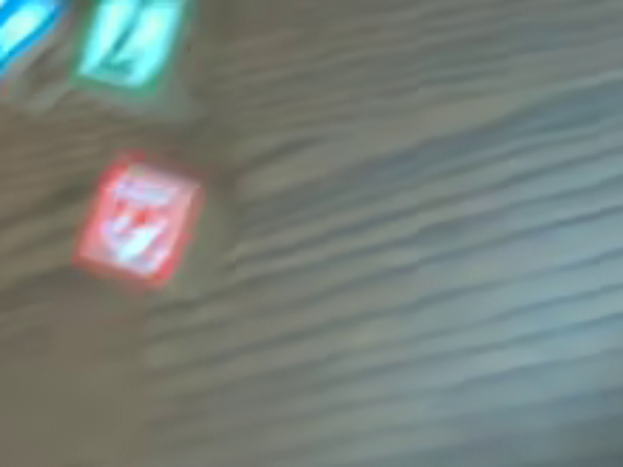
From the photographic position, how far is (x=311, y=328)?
0.905ft

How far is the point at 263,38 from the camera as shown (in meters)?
0.298

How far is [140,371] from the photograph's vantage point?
29.2cm

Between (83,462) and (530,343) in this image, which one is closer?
(530,343)

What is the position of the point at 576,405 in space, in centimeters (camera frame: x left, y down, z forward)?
(-7.4, 4.8, 24.7)

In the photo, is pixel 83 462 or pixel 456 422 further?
pixel 83 462

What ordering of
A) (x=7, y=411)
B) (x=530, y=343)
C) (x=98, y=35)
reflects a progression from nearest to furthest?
(x=530, y=343) → (x=98, y=35) → (x=7, y=411)

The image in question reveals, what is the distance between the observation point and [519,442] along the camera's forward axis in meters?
0.250

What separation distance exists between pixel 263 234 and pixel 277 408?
0.173 feet

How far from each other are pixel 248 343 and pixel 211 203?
0.142 ft

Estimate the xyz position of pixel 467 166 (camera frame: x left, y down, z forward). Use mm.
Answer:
(-46, -19, 269)

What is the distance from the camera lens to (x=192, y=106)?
0.959 ft

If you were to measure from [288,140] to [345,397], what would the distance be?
0.262 feet

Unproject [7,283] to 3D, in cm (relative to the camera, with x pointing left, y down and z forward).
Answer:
(9.8, 1.7, 31.3)

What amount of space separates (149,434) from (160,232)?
0.067 m

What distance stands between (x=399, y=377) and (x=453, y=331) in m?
0.021

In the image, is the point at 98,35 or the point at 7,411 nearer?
the point at 98,35

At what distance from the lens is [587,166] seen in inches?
10.14

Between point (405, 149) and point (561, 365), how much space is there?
0.078 m

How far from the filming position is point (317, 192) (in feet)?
0.927

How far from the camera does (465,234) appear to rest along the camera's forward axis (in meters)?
0.265

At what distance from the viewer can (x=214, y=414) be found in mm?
281

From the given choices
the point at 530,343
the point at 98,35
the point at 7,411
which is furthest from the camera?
the point at 7,411
